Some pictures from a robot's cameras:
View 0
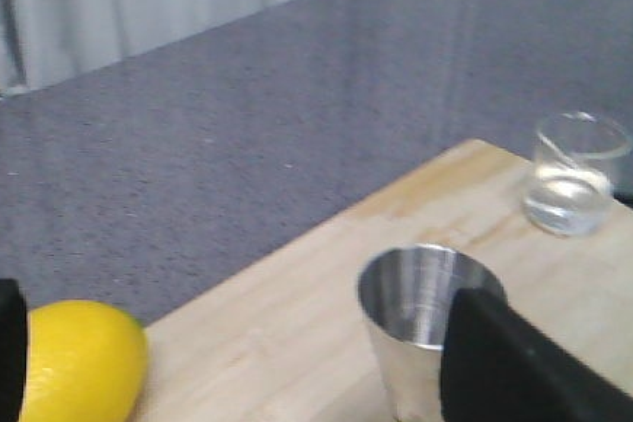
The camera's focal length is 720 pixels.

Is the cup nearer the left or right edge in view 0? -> right
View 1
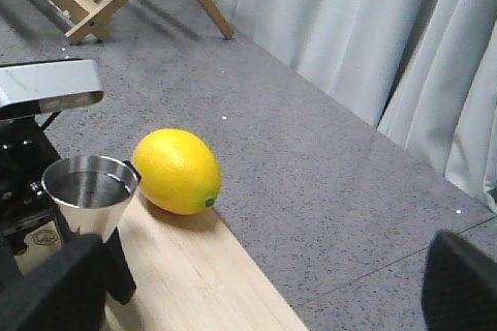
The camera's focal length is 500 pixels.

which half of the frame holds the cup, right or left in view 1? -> left
